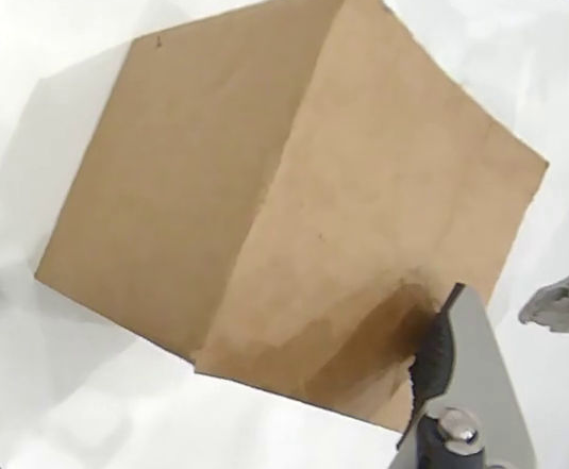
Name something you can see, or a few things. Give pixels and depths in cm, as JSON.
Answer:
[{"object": "carton", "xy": [290, 196], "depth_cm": 9.7}]

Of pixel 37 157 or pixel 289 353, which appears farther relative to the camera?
pixel 37 157

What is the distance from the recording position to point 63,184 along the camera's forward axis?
0.14m

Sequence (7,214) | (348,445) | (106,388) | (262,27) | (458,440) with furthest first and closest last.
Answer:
(348,445)
(106,388)
(7,214)
(262,27)
(458,440)

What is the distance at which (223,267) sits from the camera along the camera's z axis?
0.303 ft

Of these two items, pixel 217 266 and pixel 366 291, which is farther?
pixel 366 291

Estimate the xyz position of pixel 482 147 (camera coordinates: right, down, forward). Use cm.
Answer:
(4.6, -2.0, 13.2)

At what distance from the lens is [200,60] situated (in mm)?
121

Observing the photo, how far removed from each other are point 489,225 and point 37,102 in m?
0.12

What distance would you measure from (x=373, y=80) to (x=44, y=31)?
0.297 ft

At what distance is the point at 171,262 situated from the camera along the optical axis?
102 mm

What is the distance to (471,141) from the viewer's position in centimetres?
12.9

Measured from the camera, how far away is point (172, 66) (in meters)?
0.13

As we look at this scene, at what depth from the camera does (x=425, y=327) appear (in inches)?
5.20

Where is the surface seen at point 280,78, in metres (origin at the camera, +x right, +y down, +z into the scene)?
(-0.001, -0.030, 0.101)

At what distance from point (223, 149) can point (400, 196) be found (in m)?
0.04

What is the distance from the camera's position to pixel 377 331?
119mm

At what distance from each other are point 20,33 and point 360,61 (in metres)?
0.09
